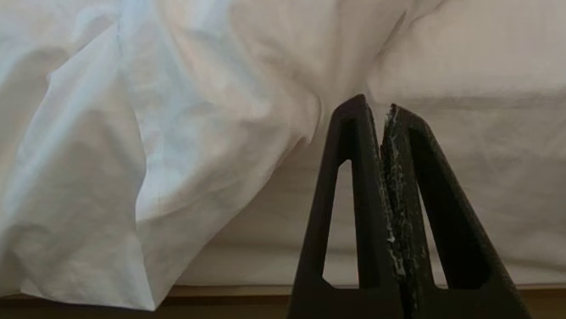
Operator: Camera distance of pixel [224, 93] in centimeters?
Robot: 32.1 centimeters.
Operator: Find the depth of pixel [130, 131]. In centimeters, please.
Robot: 34.5 centimeters.
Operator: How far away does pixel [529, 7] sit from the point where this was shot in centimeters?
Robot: 40.6 centimeters.
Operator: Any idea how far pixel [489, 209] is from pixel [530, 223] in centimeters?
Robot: 4.3 centimeters.
